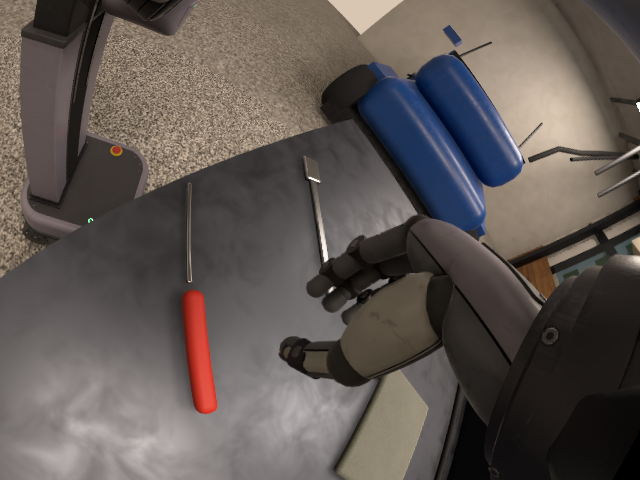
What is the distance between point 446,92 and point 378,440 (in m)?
2.697

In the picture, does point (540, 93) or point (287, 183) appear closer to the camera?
point (287, 183)

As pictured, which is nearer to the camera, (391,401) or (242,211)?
(242,211)

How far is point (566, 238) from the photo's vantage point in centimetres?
440.0

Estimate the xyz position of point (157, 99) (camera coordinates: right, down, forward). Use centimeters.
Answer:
(-90.8, -78.5, 132.0)

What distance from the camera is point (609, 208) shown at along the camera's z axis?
403.1cm

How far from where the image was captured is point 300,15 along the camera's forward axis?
350.5cm

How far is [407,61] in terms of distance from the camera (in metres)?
4.997

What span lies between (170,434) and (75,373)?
108mm

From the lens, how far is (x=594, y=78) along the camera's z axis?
3.162 meters

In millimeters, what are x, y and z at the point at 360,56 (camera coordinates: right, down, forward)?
(734, -3326, 4521)

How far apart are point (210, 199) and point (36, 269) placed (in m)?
0.232

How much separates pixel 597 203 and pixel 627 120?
1.960 m

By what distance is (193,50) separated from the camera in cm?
165.8

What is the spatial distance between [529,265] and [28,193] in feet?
22.506

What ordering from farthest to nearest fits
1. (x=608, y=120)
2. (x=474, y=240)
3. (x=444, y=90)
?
1. (x=608, y=120)
2. (x=444, y=90)
3. (x=474, y=240)

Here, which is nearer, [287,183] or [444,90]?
[287,183]

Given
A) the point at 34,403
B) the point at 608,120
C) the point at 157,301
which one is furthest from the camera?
the point at 608,120

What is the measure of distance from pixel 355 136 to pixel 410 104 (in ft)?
5.596

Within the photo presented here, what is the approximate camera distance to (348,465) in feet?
1.023

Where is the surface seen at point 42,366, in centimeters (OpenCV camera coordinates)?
(-24.5, 11.2, 15.5)

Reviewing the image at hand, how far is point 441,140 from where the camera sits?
2.150m

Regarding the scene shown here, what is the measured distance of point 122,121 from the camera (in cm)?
112.9
